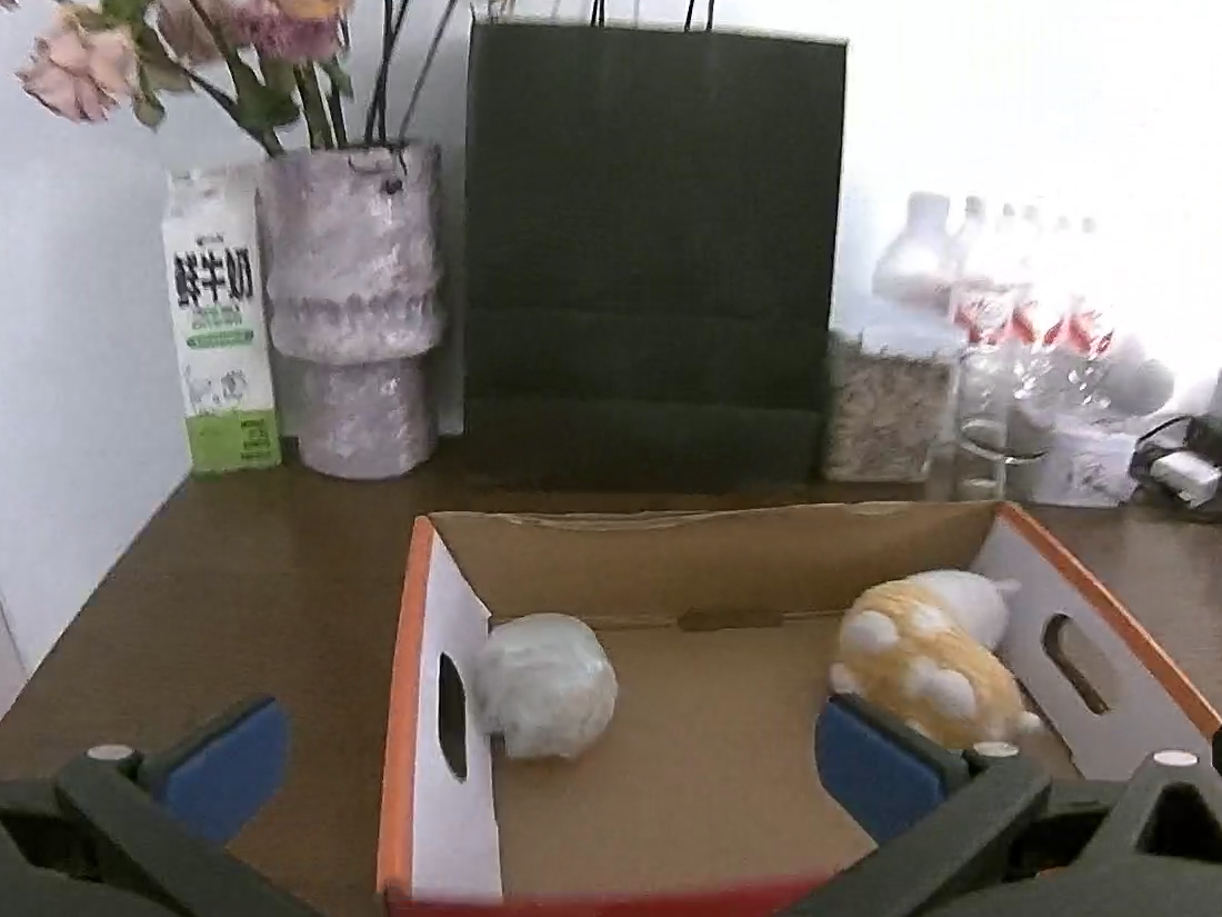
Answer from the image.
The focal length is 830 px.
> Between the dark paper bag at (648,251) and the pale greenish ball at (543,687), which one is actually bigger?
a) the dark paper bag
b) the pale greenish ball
a
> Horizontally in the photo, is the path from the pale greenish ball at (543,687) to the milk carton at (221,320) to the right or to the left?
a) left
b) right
a
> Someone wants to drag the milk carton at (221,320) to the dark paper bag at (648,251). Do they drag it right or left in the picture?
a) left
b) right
b
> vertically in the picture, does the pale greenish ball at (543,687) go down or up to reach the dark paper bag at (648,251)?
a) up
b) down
a
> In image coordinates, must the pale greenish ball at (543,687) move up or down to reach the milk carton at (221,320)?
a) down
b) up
b
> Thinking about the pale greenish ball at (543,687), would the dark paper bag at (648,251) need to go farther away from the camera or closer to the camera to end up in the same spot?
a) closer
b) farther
a
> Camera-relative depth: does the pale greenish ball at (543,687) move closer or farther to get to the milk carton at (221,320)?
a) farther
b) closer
a
